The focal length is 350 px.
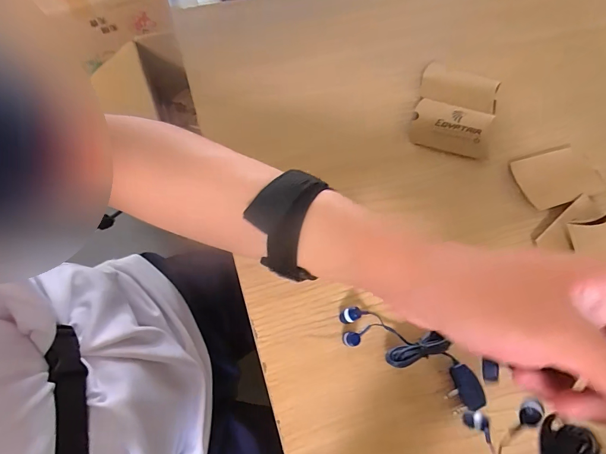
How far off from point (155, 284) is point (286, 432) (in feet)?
1.029

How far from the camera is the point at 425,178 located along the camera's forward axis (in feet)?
1.185

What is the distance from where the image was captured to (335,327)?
301 mm

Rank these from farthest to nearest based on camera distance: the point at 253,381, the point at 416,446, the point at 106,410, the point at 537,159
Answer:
the point at 253,381
the point at 537,159
the point at 106,410
the point at 416,446

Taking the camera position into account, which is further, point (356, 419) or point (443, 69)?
point (443, 69)

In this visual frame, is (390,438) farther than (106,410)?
No

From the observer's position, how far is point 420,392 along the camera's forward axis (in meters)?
0.287

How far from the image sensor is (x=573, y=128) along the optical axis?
40.0 centimetres

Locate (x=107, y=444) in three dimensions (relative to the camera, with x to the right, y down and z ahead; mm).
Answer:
(-187, 208, 333)

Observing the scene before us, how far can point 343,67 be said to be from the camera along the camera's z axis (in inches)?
15.87

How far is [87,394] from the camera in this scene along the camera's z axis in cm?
33.7

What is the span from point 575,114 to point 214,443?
23.77 inches

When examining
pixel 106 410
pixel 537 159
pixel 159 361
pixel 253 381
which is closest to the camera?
pixel 106 410

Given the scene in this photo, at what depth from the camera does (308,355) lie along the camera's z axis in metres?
0.291

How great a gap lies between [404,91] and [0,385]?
457mm

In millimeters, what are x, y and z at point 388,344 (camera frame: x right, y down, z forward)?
(73, 101, 298)

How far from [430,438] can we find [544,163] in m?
0.299

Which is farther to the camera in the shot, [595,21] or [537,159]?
[595,21]

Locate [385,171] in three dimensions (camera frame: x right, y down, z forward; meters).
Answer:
(0.087, -0.058, 0.365)

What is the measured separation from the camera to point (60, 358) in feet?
1.064

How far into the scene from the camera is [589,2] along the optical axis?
45.6 centimetres

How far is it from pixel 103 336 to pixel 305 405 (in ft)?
0.791

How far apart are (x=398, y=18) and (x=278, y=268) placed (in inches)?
15.68
